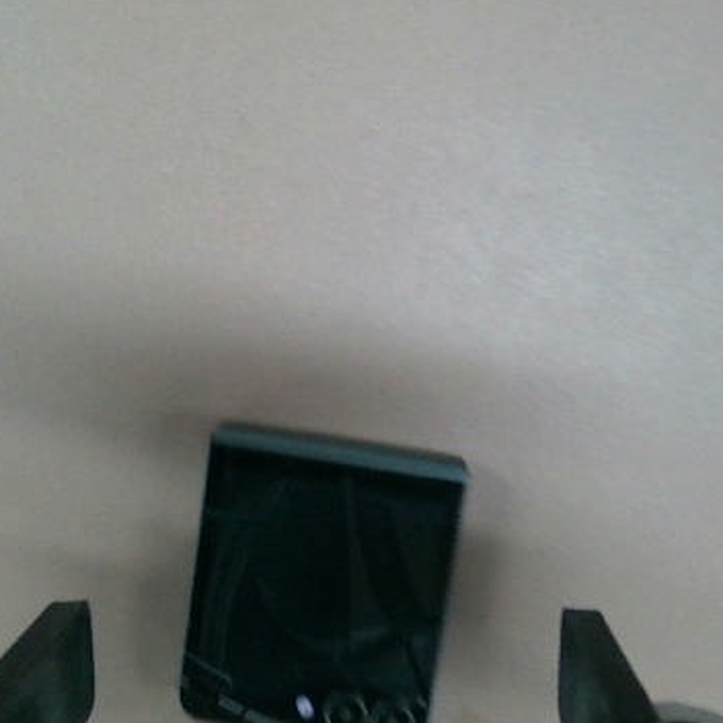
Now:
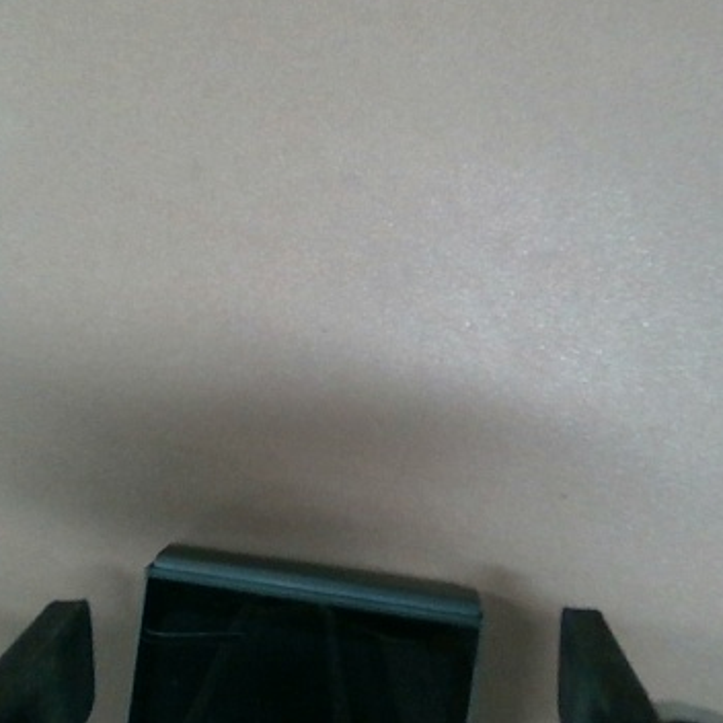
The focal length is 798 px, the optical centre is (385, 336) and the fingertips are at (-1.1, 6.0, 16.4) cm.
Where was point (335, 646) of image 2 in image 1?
[351, 506]
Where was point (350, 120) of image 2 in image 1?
[367, 83]
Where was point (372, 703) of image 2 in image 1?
[382, 541]
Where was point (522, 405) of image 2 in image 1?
[503, 315]
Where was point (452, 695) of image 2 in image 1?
[443, 536]
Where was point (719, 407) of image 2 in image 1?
[657, 317]
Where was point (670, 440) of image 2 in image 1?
[619, 343]
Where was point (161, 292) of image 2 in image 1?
[217, 222]
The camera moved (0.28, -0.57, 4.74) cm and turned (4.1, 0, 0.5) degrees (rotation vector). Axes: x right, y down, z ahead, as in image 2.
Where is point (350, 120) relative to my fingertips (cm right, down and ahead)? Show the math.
Match in image 1: (367, 83)
Lens distortion: small
Corrected for the turn = (367, 83) rotated by (-4.1, 0, -0.5) degrees = (365, 145)
Disparity in y = 145 - 120 = 25 px
Pixels from centre = 145 - 336 = -191 px
Depth = (focal length * move down - pixels from centre * move ahead) / disparity = (798 * (-0.57) - (-191) * 4.74) / 25 = (-454.86 - (-905.34)) / 25 = 450.48 / 25 = 18.0 cm
Right of the camera = (x - centre x) * depth / focal length = (350 - 385) * 18.0 / 798 = -0.8 cm
Down from the camera = (y - centre y) * depth / focal length = (120 - 336) * 18.0 / 798 = -4.9 cm
Offset = (right, down, depth) - fingertips = (-0.8, -4.9, 18.0) - (-1.1, 6.0, 16.4) = (0.3, -10.9, 1.6) cm
Would closing now pinch that exact spot? no
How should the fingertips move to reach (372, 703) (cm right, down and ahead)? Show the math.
Match in image 1: (382, 541)
Lens distortion: small
Corrected for the turn = (382, 541) rotated by (-4.1, 0, -0.5) degrees = (384, 603)
Disparity in y = 603 - 703 = -100 px
Pixels from centre = 603 - 336 = 267 px
Depth = (focal length * move down - pixels from centre * move ahead) / disparity = (798 * (-0.57) - 267 * 4.74) / (-100) = (-454.86 - 1265.58) / (-100) = -1720.44 / (-100) = 17.2 cm
Right of the camera = (x - centre x) * depth / focal length = (372 - 385) * 17.2 / 798 = -0.3 cm
Down from the camera = (y - centre y) * depth / focal length = (703 - 336) * 17.2 / 798 = 7.9 cm
Offset = (right, down, depth) - fingertips = (-0.3, 7.9, 17.2) - (-1.1, 6.0, 16.4) = (0.8, 1.9, 0.8) cm
Would closing now pinch that exact spot? no
